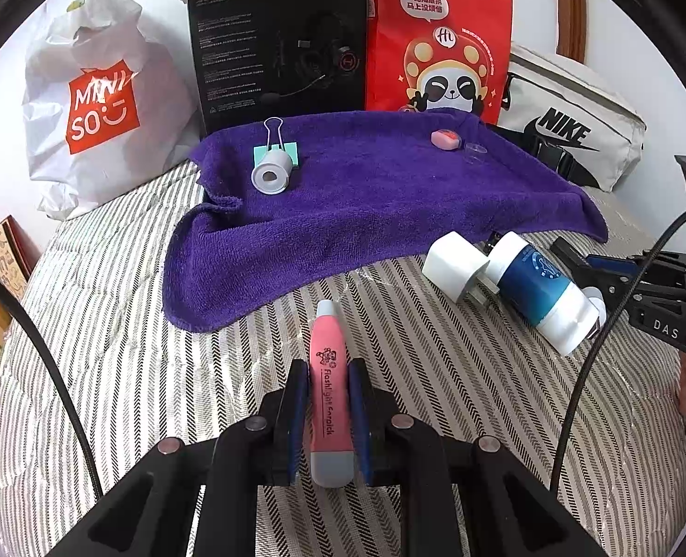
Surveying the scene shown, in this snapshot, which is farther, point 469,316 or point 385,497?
point 469,316

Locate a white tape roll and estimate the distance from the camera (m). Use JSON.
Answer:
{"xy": [270, 172], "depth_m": 0.212}

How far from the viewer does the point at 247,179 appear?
9.38 inches

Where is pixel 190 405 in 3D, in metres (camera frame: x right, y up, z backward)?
(-0.070, -0.058, -0.109)

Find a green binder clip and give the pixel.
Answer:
[276,147]

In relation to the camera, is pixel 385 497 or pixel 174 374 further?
pixel 174 374

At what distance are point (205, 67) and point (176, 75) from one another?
3.5 centimetres

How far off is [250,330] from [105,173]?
263 millimetres

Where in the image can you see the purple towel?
[369, 206]

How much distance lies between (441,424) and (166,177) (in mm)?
347

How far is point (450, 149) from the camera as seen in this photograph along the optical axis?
0.989 ft

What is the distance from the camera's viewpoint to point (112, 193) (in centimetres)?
23.9

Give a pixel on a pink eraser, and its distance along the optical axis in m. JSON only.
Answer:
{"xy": [445, 138], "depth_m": 0.296}

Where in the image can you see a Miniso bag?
(95, 108)

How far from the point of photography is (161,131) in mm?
236

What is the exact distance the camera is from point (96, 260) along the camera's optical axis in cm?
17.6

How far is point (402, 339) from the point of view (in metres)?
0.139

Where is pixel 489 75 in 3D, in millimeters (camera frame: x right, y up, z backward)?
(224, 309, -306)

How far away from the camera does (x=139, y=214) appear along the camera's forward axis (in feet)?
0.729

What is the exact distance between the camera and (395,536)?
0.074 m

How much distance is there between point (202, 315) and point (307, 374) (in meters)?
0.068

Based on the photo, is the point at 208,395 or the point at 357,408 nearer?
the point at 357,408

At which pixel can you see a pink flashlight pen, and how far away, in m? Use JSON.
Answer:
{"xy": [328, 382], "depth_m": 0.109}
